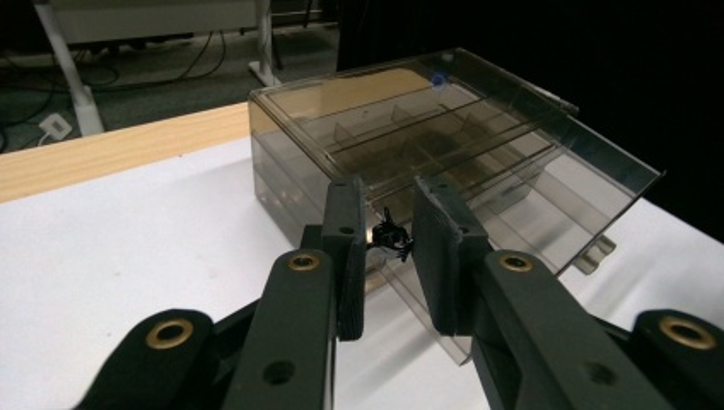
- Camera-to-spot at (77, 316) range?
A. 13 cm B. 7 cm C. 4 cm D. 23 cm
- D.
- Please compare the spot at (478, 113) and the spot at (513, 274) and say which is nearer to the camera.
A. the spot at (478, 113) B. the spot at (513, 274)
- B.
- Is the spot at (584, 187) nearer the camera than the spot at (460, 320), or is it the reverse?
A. the spot at (584, 187) B. the spot at (460, 320)
- B.
- Estimate the distance that separates the spot at (584, 187) and the spot at (77, 316).
A. 13 cm B. 65 cm C. 22 cm D. 38 cm
- D.
- I'd like the distance from the camera to the spot at (651, 248).
A. 15 cm B. 23 cm C. 9 cm D. 35 cm
- D.
- If you stretched a string from the spot at (651, 248) straight to the spot at (93, 175), how long would it be?
A. 54 cm B. 29 cm C. 9 cm D. 16 cm
- A.
